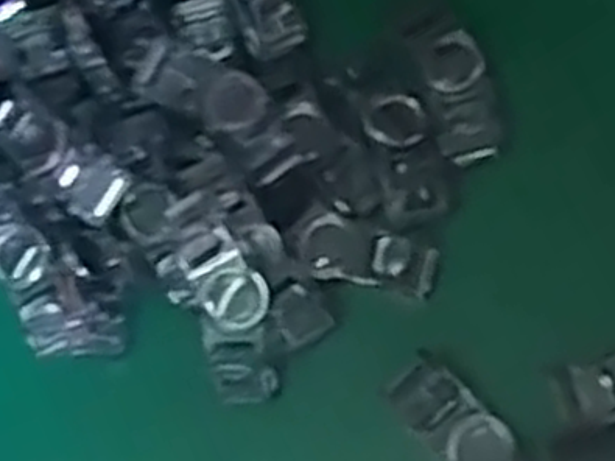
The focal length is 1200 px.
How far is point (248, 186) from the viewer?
34.3cm

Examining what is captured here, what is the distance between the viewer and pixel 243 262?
1.093ft

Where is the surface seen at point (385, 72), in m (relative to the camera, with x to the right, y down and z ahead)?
(0.023, -0.046, 0.356)

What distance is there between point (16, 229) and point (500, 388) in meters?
0.150

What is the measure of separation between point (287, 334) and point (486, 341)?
56 millimetres

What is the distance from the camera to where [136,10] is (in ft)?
1.283

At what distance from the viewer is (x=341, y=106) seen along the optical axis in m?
0.356

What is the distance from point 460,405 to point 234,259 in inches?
2.90

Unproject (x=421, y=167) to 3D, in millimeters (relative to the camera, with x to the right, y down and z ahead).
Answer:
(33, -18, 346)

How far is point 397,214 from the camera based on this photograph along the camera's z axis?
0.341m

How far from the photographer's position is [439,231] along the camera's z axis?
34.5 centimetres

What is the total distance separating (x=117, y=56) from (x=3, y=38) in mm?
36

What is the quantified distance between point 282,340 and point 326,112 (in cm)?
7.0

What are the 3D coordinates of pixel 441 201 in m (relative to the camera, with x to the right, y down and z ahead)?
(0.038, -0.008, 0.343)

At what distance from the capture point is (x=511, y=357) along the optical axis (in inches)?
13.06

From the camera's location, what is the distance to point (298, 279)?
0.340 meters

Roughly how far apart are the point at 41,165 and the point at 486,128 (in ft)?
0.434

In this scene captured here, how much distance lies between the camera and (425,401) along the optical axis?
32.3 cm
